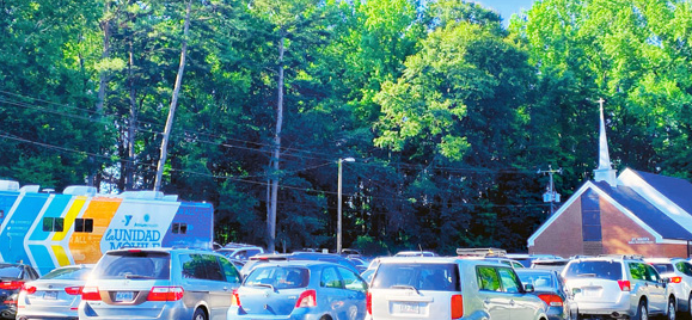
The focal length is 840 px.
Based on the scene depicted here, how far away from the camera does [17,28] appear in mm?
47635

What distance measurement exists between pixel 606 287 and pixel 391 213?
1732 inches

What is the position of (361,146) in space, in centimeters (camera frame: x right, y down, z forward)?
(114, -101, 6219)

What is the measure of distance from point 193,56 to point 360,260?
89.7 ft

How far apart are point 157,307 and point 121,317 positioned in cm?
63

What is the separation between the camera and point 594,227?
186ft

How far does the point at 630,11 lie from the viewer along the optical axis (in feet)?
249

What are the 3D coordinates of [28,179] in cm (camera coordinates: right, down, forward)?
(-1699, 105, 4481)

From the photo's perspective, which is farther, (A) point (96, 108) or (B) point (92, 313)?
(A) point (96, 108)

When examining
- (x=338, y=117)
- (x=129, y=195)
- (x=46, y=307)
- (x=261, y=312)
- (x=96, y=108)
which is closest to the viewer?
(x=261, y=312)

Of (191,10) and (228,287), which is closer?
(228,287)

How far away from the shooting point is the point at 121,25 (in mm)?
55457

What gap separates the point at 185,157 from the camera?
56.4 metres

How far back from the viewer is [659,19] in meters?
72.4

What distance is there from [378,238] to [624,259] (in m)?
47.0

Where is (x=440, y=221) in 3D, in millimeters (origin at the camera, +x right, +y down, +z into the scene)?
(7308, 4766, 65537)

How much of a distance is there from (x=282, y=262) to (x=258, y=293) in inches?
28.6

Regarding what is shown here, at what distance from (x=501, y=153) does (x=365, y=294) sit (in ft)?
176

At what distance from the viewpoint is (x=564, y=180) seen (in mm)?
75516

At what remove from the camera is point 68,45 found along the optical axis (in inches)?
2194

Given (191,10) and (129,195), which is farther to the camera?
(191,10)

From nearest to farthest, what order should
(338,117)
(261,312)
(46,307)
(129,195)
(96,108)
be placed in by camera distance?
(261,312) < (46,307) < (129,195) < (96,108) < (338,117)

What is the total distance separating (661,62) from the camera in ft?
233
